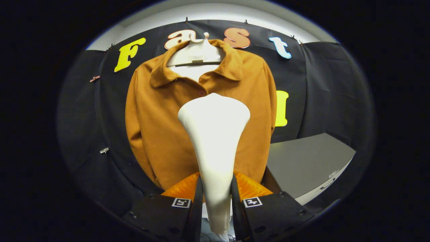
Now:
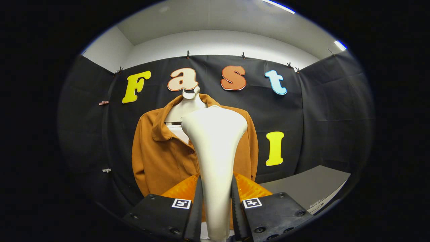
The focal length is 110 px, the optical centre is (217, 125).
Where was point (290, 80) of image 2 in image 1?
[294, 48]
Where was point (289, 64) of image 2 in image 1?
[292, 36]
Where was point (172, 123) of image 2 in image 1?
[176, 65]
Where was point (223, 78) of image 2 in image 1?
[225, 37]
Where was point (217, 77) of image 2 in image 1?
[220, 36]
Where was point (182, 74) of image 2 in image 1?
[180, 34]
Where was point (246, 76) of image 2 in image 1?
[250, 37]
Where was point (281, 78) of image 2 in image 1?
[285, 45]
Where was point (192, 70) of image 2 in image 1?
[191, 30]
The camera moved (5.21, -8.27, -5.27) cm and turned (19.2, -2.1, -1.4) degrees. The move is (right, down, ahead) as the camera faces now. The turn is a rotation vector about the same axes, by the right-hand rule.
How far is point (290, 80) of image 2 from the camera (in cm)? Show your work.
Match in image 1: (294, 48)
Lens distortion: too large to triangulate
Depth by eye ≈ 87.7 cm
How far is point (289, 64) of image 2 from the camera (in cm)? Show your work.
Match in image 1: (292, 36)
Lens distortion: too large to triangulate
Depth by eye ≈ 96.0 cm
